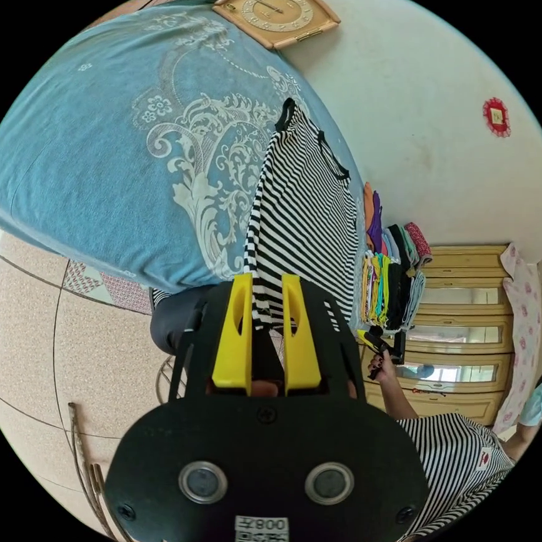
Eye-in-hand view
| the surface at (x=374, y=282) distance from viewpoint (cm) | 120.5 |
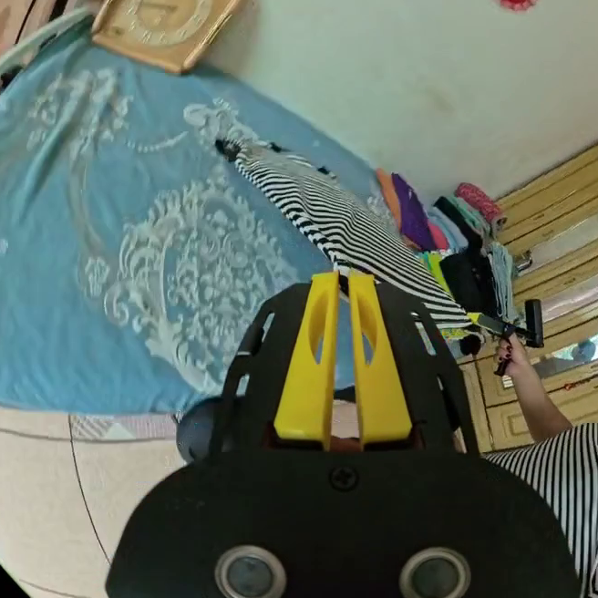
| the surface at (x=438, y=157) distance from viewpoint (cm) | 162.4 |
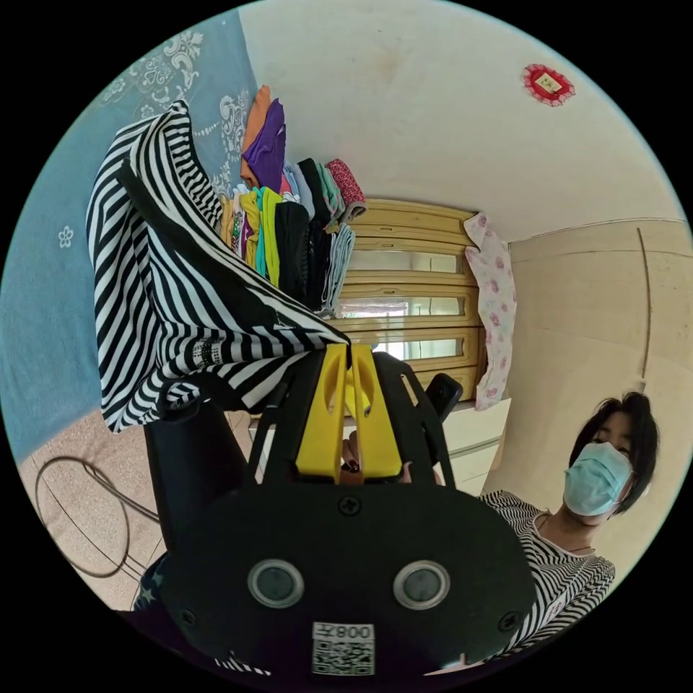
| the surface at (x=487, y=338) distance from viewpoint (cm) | 222.2 |
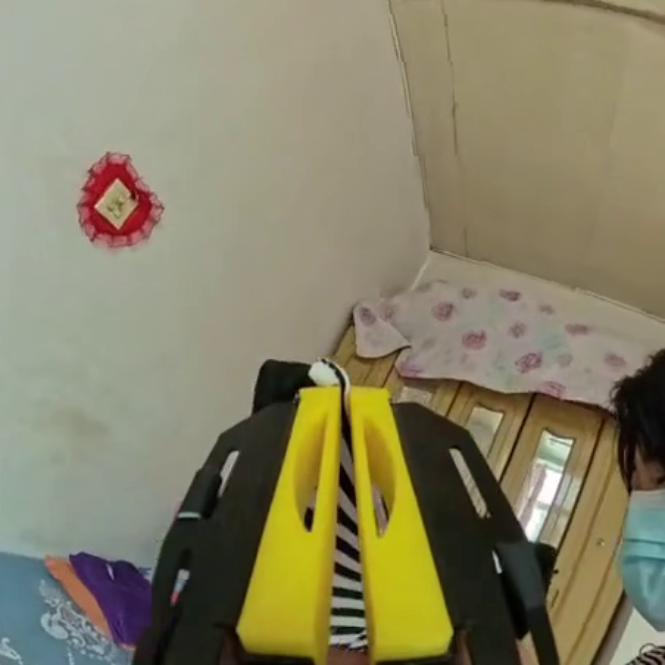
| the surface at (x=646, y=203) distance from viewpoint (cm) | 252.3 |
